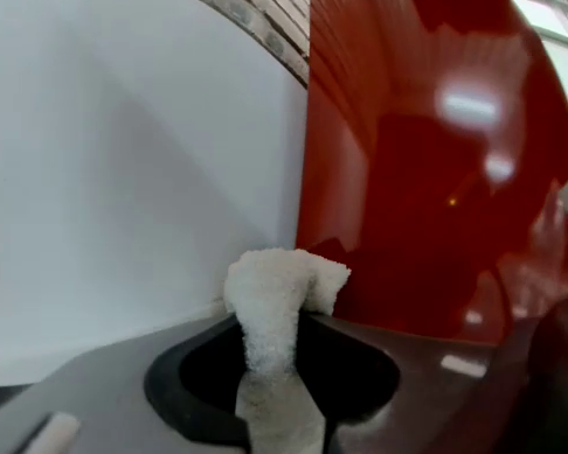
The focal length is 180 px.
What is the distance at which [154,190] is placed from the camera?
8.9 centimetres

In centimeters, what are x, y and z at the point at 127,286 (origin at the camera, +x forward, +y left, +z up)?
(7.7, 8.9, -3.5)

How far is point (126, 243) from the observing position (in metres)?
0.078

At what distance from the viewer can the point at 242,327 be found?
0.272 ft

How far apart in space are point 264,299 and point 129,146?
4.62 inches

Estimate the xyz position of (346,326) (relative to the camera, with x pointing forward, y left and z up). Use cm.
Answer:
(7.1, -2.8, -4.4)

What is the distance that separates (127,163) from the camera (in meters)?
0.076

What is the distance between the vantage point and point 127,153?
0.248ft

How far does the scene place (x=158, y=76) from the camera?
0.080 meters

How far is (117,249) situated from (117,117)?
7.9cm

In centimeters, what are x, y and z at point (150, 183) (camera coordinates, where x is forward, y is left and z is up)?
(8.6, 7.9, 2.6)

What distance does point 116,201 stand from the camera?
7.3 centimetres

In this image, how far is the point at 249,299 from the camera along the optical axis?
0.279 feet

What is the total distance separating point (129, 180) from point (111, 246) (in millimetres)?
40

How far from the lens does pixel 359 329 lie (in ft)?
0.214
